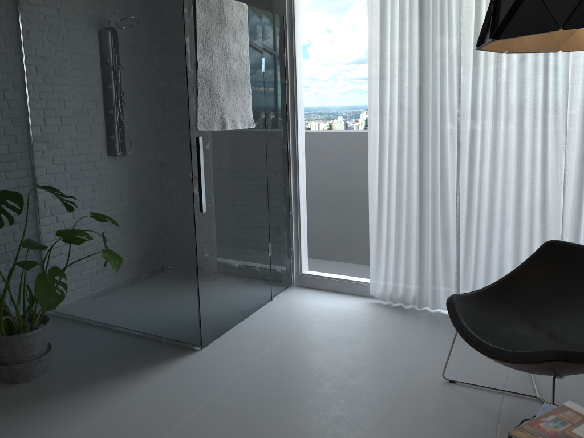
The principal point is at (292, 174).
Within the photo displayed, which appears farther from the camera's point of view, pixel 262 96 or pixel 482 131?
pixel 262 96

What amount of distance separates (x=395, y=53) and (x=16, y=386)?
118 inches

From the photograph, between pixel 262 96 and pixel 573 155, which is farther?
pixel 262 96

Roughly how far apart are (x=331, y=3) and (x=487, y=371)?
2.61m

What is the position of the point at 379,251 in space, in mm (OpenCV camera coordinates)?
(623, 554, 3586)

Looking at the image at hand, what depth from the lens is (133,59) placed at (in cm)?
296

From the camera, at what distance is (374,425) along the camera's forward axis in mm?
2252

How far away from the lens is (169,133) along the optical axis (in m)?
2.91

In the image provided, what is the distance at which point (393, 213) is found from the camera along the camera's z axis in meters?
3.56

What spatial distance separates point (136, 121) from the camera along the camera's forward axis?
3.02m

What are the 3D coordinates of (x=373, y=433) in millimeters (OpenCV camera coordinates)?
(355, 1132, 2201)

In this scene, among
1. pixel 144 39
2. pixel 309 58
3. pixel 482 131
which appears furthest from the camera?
pixel 309 58

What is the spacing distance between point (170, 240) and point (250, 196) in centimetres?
66

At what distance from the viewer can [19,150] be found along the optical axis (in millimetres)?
3431

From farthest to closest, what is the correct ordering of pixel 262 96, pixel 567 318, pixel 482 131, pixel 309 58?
pixel 309 58 → pixel 262 96 → pixel 482 131 → pixel 567 318

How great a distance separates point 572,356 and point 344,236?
2058 millimetres

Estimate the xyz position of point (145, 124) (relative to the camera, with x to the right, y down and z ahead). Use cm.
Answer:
(-87, -30, 299)

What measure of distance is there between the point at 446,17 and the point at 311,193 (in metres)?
1.59

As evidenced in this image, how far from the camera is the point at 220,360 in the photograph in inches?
113

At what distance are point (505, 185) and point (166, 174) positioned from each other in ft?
6.81

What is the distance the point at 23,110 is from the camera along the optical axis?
3444 millimetres

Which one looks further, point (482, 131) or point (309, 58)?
point (309, 58)

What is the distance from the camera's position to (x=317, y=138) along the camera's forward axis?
3858 mm
